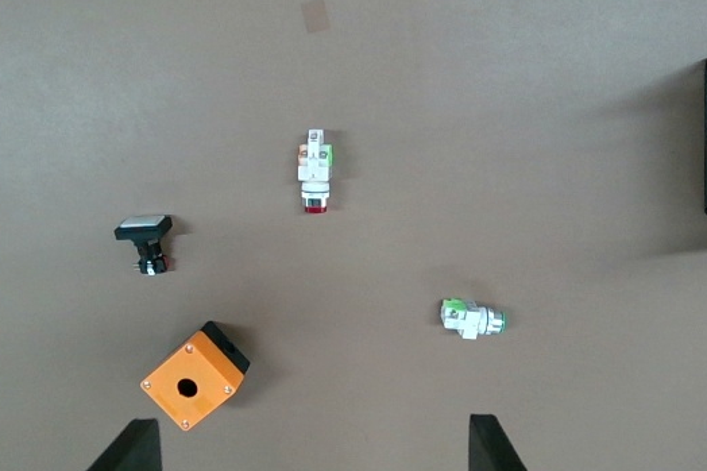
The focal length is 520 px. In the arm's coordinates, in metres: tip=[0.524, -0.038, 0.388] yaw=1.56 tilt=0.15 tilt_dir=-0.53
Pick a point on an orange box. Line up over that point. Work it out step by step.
Orange box: pixel (204, 373)
Spot straight below the gripper: (369, 206)
Error right in the picture ≈ -0.169 m
Error up in the picture ≈ -0.161 m
Picture right, in the arm's axes = (cos(yaw), sin(yaw)) = (cos(1.56), sin(1.56)) = (0.011, 1.000)
Picture up, in the arm's axes = (-sin(yaw), cos(yaw)) = (-1.000, 0.011)
Move = error right · picture right + error up · picture up = -0.169 · (0.011, 1.000) + (-0.161) · (-1.000, 0.011) = (0.159, -0.171) m
Target = tip + move = (0.524, -0.038) + (0.159, -0.171) = (0.683, -0.209) m
Length of the move = √(0.159² + (-0.171)²) = 0.233 m
Lined up already (within 0.02 m)? 0.233 ≥ 0.02, so no
